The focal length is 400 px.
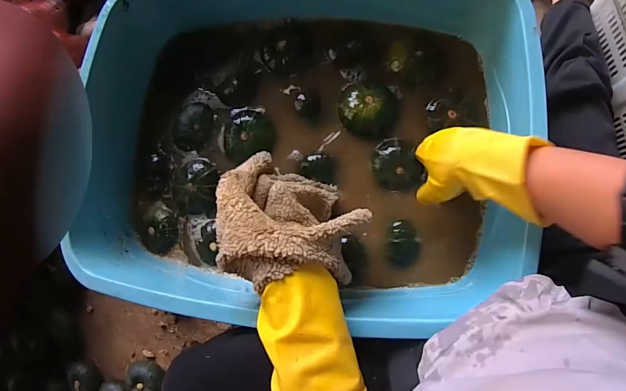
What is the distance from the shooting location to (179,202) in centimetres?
59.1

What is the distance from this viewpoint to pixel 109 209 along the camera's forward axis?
0.544m

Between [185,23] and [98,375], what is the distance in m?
0.755

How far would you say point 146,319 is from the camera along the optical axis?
30.81 inches

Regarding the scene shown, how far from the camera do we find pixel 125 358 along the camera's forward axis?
0.770 metres

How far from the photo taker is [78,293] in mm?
793

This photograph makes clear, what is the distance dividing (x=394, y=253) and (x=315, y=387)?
0.258 meters

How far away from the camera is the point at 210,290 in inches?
19.60

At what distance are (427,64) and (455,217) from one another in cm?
22.7

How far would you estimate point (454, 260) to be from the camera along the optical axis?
526 mm

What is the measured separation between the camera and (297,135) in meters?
0.575

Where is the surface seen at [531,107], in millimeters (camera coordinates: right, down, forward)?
(237, -100, 384)

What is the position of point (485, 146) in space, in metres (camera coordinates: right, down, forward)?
(0.167, -0.049, 0.364)

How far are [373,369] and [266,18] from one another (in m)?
0.512

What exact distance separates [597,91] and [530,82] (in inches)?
7.06

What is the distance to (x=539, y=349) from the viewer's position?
27.1cm

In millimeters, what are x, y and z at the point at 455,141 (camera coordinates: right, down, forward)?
(153, -59, 411)
